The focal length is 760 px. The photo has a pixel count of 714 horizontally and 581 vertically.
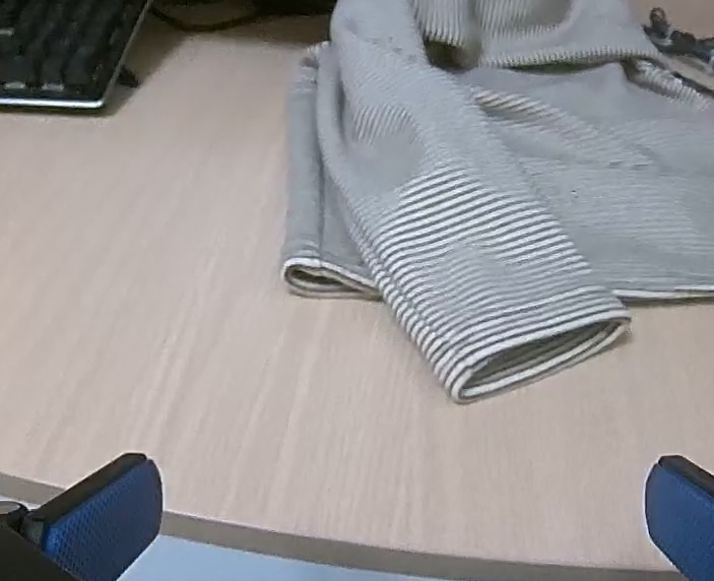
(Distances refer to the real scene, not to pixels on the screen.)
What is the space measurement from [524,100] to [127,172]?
0.247 metres

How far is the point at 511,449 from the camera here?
0.270 metres

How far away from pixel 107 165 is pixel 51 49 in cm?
11.3

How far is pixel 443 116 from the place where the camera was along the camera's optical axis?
0.364m

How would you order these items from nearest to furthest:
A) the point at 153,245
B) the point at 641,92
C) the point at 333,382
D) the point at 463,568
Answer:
the point at 463,568, the point at 333,382, the point at 153,245, the point at 641,92

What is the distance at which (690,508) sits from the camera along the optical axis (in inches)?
4.63

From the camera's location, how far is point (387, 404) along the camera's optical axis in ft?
0.926

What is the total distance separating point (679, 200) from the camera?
402 millimetres

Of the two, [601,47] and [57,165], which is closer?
[57,165]

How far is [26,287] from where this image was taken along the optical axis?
0.313 m

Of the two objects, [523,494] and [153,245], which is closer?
[523,494]

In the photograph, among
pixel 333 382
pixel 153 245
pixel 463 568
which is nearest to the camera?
pixel 463 568

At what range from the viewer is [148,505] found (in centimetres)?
12.9

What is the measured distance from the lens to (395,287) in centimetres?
32.1

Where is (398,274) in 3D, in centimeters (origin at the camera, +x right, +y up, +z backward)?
(1.8, 0.7, -32.4)

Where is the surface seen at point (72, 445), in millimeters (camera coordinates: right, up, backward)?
(-99, -54, -249)

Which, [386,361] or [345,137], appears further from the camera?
[345,137]

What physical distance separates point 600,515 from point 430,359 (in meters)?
0.090

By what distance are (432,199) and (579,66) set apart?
29.4 centimetres

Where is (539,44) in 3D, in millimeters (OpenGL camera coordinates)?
(141, 192, -563)

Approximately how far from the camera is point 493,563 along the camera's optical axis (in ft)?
0.761

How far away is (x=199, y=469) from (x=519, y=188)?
0.633 ft

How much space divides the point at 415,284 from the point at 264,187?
11.8cm
